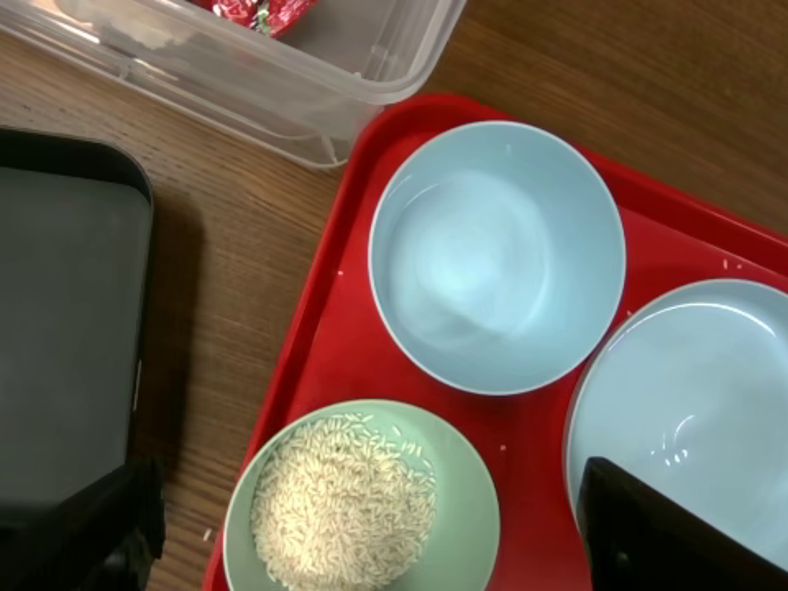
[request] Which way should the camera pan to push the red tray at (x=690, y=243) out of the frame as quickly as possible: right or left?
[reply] Left.
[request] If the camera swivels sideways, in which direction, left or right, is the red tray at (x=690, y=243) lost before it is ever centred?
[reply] Left.
